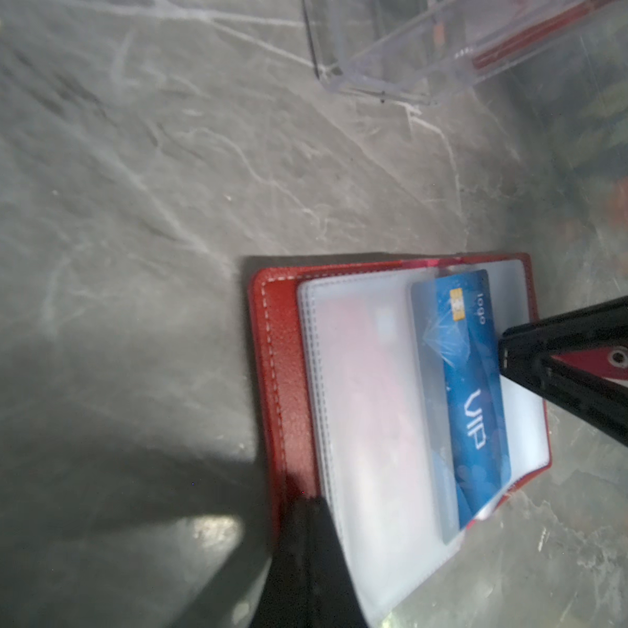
Q1. how much distance between gripper fingers and the blue credit card at x=472, y=402
Use centimeters. Digits only.
A1. 8

